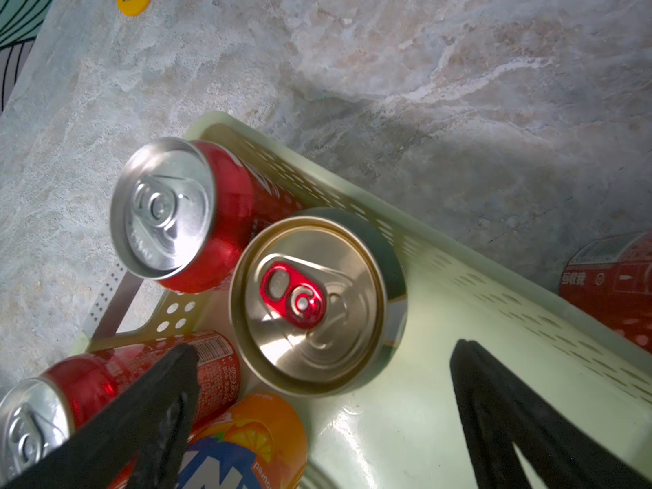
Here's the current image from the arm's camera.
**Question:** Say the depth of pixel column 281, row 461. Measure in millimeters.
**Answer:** roughly 161 mm

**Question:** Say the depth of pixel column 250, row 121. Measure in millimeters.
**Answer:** roughly 242 mm

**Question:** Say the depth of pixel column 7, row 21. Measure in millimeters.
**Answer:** roughly 370 mm

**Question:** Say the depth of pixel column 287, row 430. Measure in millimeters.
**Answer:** roughly 177 mm

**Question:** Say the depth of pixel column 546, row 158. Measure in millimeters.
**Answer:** roughly 178 mm

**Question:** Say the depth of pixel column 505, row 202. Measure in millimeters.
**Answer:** roughly 181 mm

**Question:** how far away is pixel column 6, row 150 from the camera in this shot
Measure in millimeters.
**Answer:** roughly 339 mm

